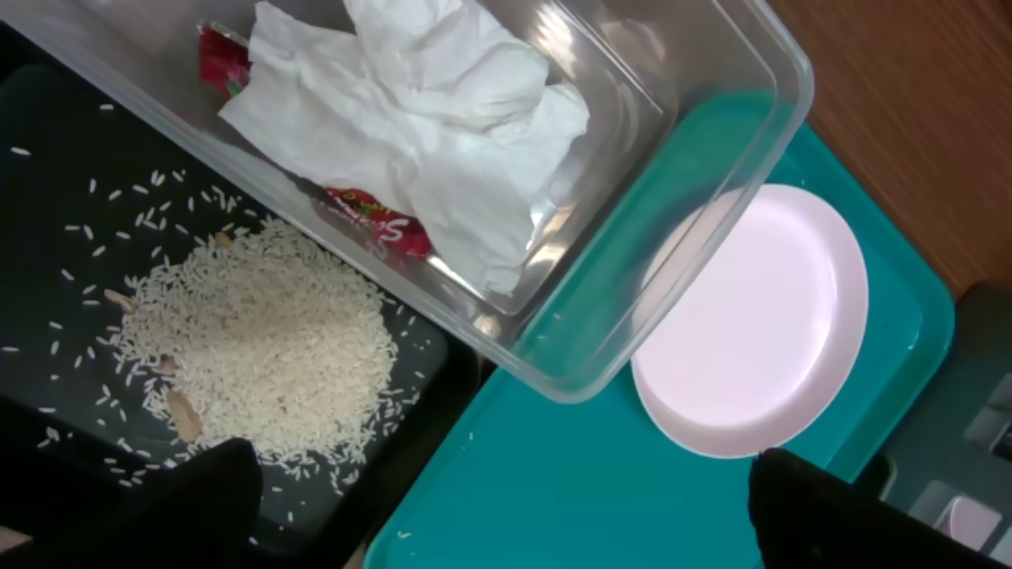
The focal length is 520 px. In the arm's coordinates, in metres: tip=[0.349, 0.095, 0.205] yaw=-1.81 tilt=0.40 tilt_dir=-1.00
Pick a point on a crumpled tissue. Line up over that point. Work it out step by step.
Crumpled tissue: at (427, 128)
Going straight down, the gripper lands at: (422, 319)
Error right in the image ≈ 0.008 m
Error up in the image ≈ 0.080 m
Image right, in the arm's axes = (cos(yaw), sin(yaw)) = (cos(-1.81), sin(-1.81)) = (-0.237, -0.972)
Image up, in the arm's axes = (-sin(yaw), cos(yaw)) = (0.972, -0.237)
Move = error right × image right + error up × image up = 0.008 × (-0.237, -0.972) + 0.080 × (0.972, -0.237) = (0.076, -0.027) m
Goal = tip + move = (0.349, 0.095) + (0.076, -0.027) = (0.425, 0.068) m
Distance to move = √(0.076² + (-0.027)²) = 0.081 m
Lined up to begin with (within 0.02 m)? 0.081 ≥ 0.02, so no
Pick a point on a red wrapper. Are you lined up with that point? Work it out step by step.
Red wrapper: at (372, 214)
Going straight down, the gripper lands at: (422, 319)
Error right in the image ≈ -0.017 m
Error up in the image ≈ 0.040 m
Image right, in the arm's axes = (cos(yaw), sin(yaw)) = (cos(-1.81), sin(-1.81)) = (-0.237, -0.972)
Image up, in the arm's axes = (-sin(yaw), cos(yaw)) = (0.972, -0.237)
Move = error right × image right + error up × image up = -0.017 × (-0.237, -0.972) + 0.040 × (0.972, -0.237) = (0.043, 0.007) m
Goal = tip + move = (0.349, 0.095) + (0.043, 0.007) = (0.392, 0.102) m
Distance to move = √(0.043² + 0.007²) = 0.044 m
Lined up (within 0.02 m)? 0.044 ≥ 0.02, so no
